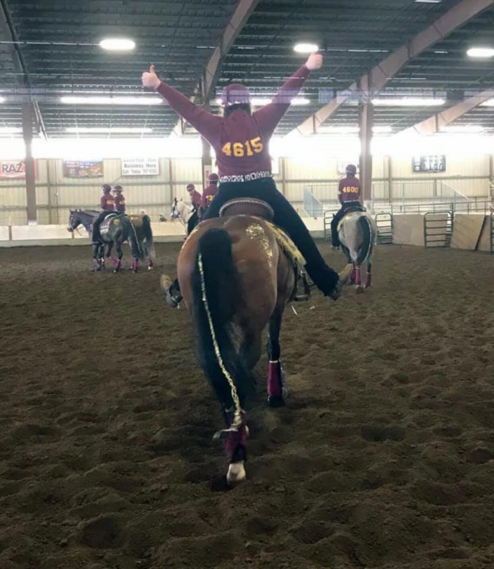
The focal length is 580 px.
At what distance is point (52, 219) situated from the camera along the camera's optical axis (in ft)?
115

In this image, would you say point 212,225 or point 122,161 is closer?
point 212,225

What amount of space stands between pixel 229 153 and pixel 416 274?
30.5 ft

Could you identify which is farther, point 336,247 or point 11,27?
point 11,27

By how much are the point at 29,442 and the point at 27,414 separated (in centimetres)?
56

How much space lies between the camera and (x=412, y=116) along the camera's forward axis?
32125 millimetres

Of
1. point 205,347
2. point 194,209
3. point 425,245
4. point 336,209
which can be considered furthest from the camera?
point 336,209

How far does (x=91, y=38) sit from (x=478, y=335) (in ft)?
52.9

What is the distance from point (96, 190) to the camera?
35781 mm

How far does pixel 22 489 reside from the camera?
10.4 ft

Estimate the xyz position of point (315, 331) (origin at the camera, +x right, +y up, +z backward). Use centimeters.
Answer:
(86, -58, -719)

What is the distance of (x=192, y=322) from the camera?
3.28m

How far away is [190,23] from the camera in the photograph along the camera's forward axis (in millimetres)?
17641

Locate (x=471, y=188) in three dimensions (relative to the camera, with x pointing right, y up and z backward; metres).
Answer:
(15.47, 6.62, -39.72)

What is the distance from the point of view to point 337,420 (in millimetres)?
4133

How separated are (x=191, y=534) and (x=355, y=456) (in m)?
1.25

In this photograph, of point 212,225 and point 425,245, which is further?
point 425,245

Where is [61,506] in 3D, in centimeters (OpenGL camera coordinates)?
(-96, -115, -299)

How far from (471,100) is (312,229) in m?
10.0

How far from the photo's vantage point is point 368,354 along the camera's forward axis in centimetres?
596

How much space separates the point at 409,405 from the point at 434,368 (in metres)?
1.09

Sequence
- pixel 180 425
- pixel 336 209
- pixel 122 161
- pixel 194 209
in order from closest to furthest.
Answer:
pixel 180 425
pixel 194 209
pixel 336 209
pixel 122 161

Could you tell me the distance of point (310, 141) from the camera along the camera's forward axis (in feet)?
114
